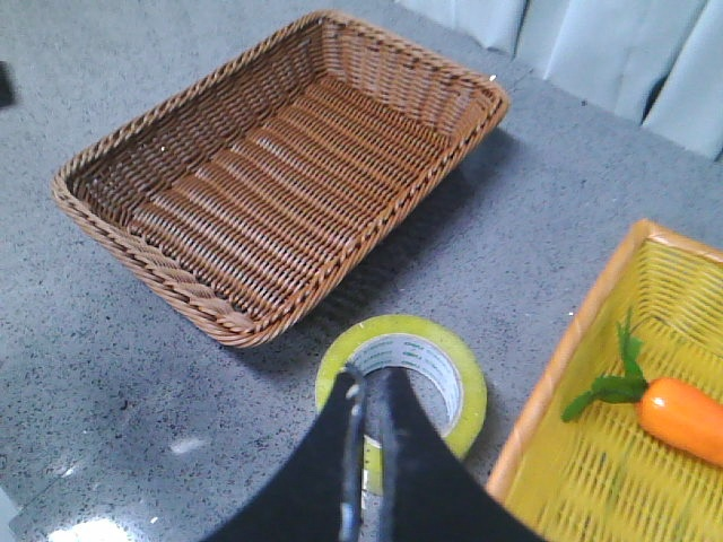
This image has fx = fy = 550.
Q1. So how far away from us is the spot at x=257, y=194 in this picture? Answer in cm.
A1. around 49.9 centimeters

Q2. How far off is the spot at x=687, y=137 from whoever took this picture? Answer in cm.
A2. around 55.3 centimeters

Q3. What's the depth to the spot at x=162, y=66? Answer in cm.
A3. around 63.2 centimeters

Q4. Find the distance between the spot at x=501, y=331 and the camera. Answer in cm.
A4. around 43.5 centimeters

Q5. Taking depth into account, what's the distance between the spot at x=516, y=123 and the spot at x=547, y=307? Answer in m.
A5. around 0.221 meters

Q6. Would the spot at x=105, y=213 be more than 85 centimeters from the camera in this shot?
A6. no

